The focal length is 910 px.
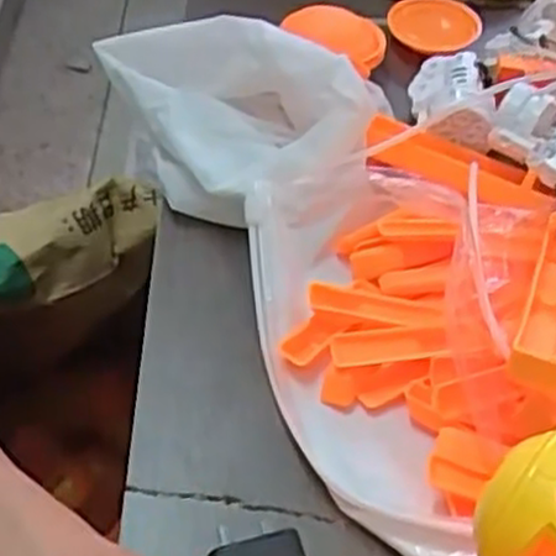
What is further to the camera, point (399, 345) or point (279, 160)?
point (279, 160)

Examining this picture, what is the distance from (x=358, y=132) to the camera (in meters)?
0.426

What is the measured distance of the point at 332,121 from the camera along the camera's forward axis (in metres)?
0.422

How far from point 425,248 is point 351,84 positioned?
8.4 centimetres

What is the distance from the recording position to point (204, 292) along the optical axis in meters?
0.408

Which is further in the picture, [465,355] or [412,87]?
[412,87]

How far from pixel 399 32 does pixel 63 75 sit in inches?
45.81

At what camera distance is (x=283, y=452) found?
35.4cm

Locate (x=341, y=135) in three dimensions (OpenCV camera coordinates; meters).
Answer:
(0.030, -0.066, 0.419)

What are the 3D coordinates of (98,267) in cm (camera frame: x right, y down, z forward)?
(-12.4, -0.7, 63.4)

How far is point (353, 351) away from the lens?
1.217ft

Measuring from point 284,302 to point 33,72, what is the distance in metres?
1.314

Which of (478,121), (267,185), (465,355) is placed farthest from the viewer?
(478,121)

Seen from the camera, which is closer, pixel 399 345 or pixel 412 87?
pixel 399 345

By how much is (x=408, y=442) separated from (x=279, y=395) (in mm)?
55

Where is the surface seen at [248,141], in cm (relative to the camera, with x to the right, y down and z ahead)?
(-1.4, -6.6, 43.8)

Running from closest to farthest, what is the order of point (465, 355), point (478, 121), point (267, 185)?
point (465, 355)
point (267, 185)
point (478, 121)

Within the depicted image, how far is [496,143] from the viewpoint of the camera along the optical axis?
436mm

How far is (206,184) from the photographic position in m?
0.417

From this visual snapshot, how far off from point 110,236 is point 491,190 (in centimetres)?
31.2

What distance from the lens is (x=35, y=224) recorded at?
0.625 metres

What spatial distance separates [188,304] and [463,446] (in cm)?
13.7

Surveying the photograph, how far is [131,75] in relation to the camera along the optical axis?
0.450m
